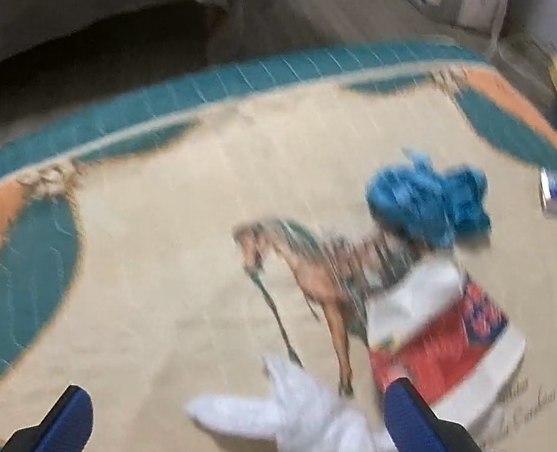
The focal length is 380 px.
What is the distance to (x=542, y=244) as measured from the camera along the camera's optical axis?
21.5 centimetres

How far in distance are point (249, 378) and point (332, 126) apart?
0.18 meters

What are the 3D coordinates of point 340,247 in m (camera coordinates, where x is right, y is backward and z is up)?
(0.035, -0.213, -0.012)

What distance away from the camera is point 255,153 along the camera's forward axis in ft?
0.81

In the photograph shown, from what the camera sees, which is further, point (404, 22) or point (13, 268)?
point (404, 22)

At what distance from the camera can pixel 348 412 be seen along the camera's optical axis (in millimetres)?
143

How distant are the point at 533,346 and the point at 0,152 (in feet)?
1.30

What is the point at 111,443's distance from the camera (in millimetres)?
147

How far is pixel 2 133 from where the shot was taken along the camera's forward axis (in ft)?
2.00

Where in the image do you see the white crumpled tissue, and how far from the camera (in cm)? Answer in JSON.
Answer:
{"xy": [301, 431], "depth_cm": 13.1}

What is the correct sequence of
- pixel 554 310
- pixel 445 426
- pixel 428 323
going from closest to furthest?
pixel 445 426, pixel 428 323, pixel 554 310

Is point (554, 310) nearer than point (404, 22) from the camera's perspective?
Yes

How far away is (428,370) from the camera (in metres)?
0.15

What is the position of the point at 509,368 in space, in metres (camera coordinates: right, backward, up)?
(0.118, -0.156, -0.066)

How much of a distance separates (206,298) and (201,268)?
18 millimetres

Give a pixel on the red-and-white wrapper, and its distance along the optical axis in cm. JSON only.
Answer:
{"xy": [444, 344], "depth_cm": 16.2}

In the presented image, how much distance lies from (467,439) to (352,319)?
0.386ft

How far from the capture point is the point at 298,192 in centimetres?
23.2

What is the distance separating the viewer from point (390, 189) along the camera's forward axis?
20.9cm
